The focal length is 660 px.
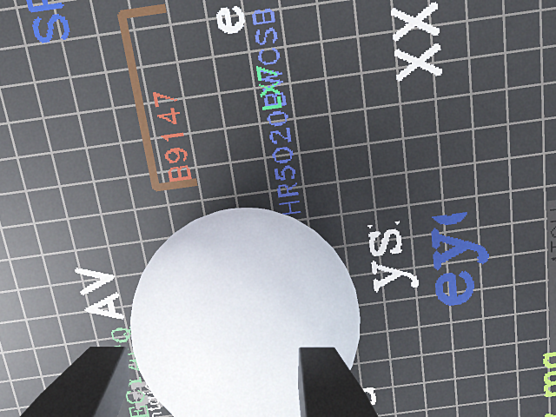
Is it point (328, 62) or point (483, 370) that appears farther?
point (483, 370)

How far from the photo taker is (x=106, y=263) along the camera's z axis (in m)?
0.196

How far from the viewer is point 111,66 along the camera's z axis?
179mm

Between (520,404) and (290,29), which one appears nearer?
(290,29)

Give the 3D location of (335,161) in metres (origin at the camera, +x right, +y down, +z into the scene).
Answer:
(0.016, -0.013, 0.188)

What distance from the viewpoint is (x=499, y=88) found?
18.2 cm

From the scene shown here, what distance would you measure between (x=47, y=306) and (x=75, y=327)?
0.035 feet

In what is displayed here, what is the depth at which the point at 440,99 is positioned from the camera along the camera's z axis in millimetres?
183

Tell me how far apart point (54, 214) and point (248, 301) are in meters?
0.078

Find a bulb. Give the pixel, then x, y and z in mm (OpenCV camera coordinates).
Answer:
[240, 314], at (-8, 23, 141)

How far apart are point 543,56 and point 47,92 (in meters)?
0.136

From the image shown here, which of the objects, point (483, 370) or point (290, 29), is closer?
point (290, 29)

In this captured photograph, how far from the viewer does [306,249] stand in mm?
154

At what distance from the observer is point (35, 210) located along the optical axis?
19.1cm

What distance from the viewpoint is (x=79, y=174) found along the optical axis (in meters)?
0.188

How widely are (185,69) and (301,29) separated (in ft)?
0.109

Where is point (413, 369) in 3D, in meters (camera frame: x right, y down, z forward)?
(0.043, 0.050, 0.207)

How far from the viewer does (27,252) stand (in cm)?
19.4
